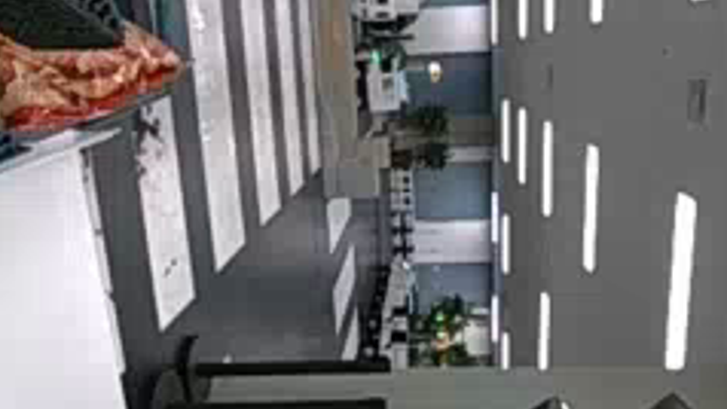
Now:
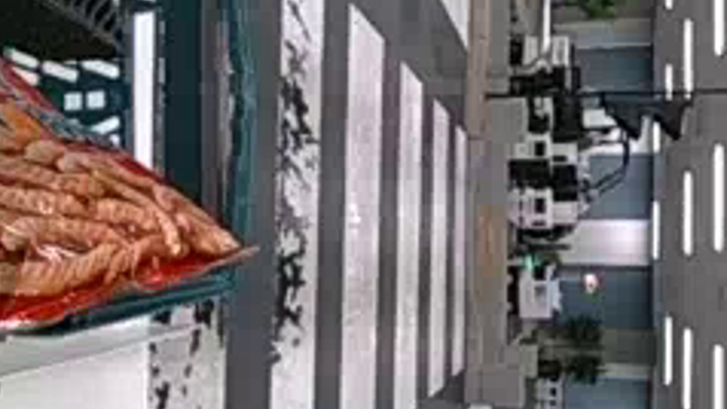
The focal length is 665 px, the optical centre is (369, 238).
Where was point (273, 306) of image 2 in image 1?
[130, 121]
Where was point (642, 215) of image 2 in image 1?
[482, 0]
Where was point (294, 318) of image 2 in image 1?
[153, 131]
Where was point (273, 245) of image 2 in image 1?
hidden
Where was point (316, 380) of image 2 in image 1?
[183, 187]
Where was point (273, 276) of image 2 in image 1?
hidden
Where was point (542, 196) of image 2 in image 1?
out of view
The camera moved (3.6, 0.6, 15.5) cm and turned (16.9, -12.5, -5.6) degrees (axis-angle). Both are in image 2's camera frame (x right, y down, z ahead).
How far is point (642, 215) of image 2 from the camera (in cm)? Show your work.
Same point in image 1: (482, 0)
Lens distortion: small
With the camera's turn undone = (482, 0) rotated by (-16.9, 12.5, 5.6) degrees = (643, 217)
Shift in y = 217 - 215 = 2 px, too small to triangulate
Depth ≈ 1350.9 cm
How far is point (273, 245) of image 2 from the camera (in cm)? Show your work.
Same point in image 1: hidden, so can't triangulate
Depth ≈ 241.6 cm
